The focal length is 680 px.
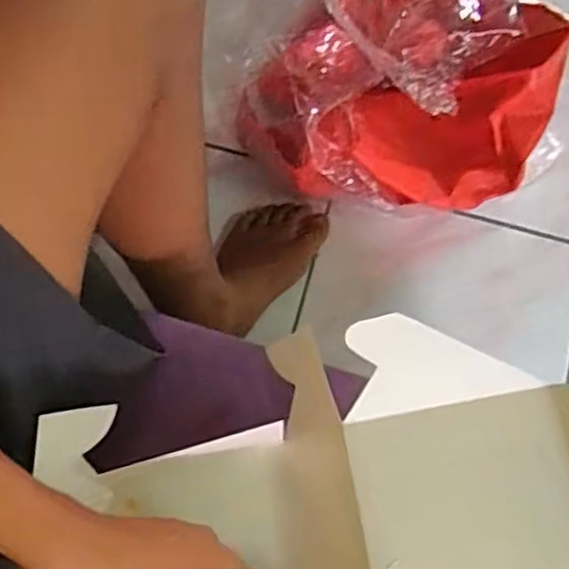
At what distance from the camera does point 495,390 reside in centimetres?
38.6

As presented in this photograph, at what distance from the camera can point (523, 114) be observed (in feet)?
2.287

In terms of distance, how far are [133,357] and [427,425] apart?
190 millimetres

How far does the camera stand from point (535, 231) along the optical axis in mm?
793

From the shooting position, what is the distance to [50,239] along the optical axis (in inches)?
15.67

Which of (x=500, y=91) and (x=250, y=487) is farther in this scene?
(x=500, y=91)

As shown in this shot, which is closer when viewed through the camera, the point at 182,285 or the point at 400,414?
the point at 400,414

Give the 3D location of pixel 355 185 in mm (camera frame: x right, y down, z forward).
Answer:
(68, -96, 664)

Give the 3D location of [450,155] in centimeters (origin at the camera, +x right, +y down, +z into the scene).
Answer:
(18.6, -14.5, 78.0)

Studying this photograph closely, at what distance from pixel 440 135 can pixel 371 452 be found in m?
0.475

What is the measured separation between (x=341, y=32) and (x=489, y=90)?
0.534ft

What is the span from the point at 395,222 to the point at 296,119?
0.200 metres

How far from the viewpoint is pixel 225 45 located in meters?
0.766

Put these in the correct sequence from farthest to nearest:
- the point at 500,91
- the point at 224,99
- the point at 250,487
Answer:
the point at 224,99 → the point at 500,91 → the point at 250,487

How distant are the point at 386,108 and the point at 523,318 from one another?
0.283 meters

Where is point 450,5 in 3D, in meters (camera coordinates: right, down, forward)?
(0.173, -0.293, 0.731)

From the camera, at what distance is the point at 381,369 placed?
0.394 m

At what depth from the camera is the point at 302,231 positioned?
0.757 meters

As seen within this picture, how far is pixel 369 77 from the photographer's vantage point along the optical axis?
2.263 ft

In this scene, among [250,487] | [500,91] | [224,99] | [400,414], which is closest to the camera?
[400,414]

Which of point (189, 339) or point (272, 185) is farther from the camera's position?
point (272, 185)

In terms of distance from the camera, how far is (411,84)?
70.1cm

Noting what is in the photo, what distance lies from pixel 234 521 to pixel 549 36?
565 millimetres
